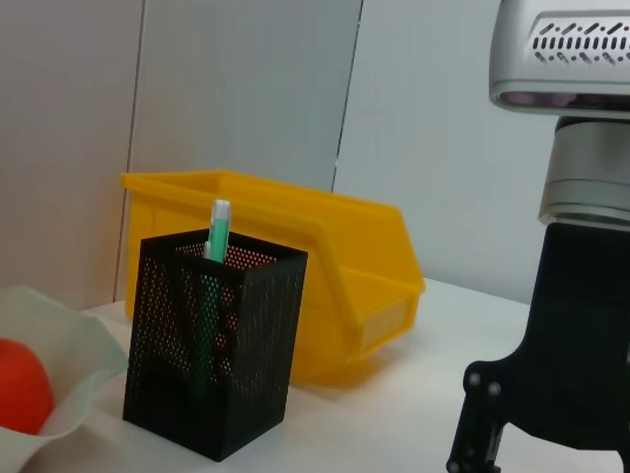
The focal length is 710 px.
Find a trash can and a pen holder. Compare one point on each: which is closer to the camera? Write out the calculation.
Trash can: pixel (319, 279), depth ≈ 48.9 cm
Pen holder: pixel (214, 355), depth ≈ 38.6 cm
Compare the depths: 38.6 < 48.9
Answer: pen holder
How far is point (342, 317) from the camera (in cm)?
48.3
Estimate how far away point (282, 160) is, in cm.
83.3
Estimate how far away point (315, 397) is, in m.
0.495
